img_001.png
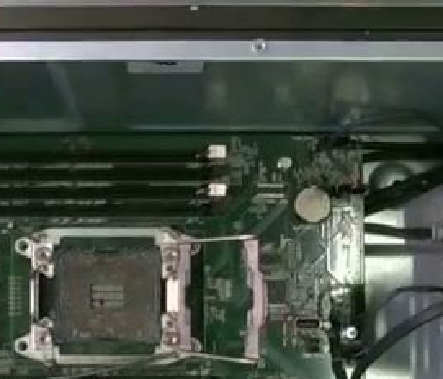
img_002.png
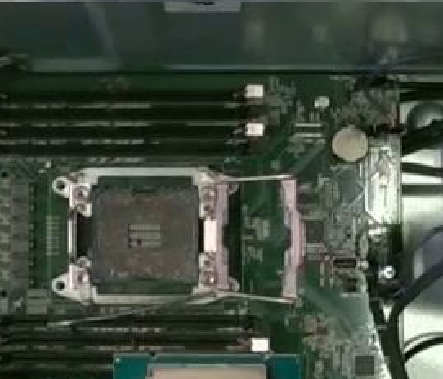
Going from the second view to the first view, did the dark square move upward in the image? no
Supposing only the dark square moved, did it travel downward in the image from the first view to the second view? no
